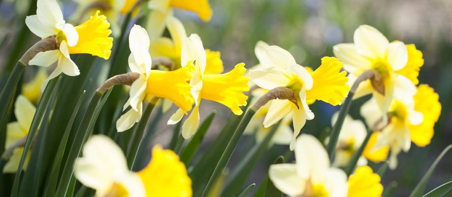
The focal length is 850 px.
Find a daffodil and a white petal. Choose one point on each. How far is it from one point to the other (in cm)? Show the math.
Daffodil: at (153, 82), depth ~ 73.8 cm
White petal: at (100, 163), depth ~ 56.9 cm
Gap in the image plane ~ 6.1 cm
Depth gap = 73.8 - 56.9 = 16.9 cm
Distance = sqrt(gap in the image plane**2 + depth gap**2) = sqrt(6.1**2 + 16.9**2) = 18.0 cm
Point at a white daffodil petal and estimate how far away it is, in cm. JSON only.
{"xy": [310, 156], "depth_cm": 65.3}
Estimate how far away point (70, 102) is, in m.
0.982
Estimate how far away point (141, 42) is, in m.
0.735
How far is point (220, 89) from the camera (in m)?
0.777
